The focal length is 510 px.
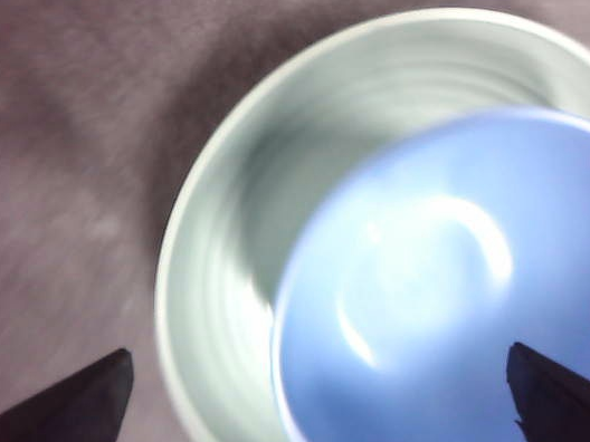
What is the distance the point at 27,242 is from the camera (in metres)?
0.184

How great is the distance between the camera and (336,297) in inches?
7.73

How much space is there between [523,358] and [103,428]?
0.302 ft

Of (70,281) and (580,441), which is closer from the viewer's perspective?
(580,441)

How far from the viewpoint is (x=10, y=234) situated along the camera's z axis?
7.20 inches

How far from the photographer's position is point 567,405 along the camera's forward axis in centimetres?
9.2

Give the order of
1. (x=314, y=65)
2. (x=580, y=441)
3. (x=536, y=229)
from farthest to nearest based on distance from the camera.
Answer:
(x=536, y=229)
(x=314, y=65)
(x=580, y=441)

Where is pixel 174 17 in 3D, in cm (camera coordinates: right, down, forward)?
(-4.0, -6.8, 17.4)

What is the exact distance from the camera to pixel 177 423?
8.18 inches

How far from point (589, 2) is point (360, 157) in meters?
0.105

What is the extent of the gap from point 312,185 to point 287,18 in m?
0.058

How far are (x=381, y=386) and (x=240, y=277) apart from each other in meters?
0.070

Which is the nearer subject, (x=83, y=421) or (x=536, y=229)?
(x=83, y=421)

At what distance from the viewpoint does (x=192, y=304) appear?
0.589 ft

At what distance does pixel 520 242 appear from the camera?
0.629ft

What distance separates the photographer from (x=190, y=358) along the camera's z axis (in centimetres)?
18.4

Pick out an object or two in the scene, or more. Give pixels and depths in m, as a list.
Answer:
- plate (236, 260): 0.185 m
- bowl (459, 327): 0.205 m

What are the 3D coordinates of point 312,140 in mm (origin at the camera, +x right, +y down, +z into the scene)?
(6, -30, 188)
